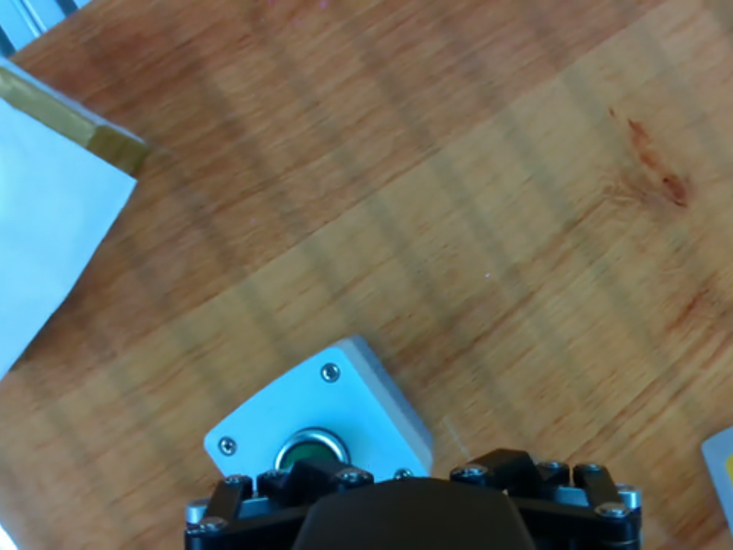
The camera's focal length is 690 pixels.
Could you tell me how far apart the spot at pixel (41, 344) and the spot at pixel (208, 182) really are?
Around 0.123 m
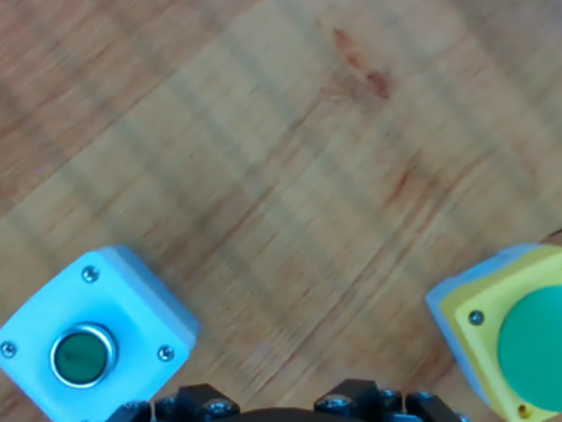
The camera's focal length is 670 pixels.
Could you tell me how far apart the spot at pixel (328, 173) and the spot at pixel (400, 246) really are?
Around 0.062 m
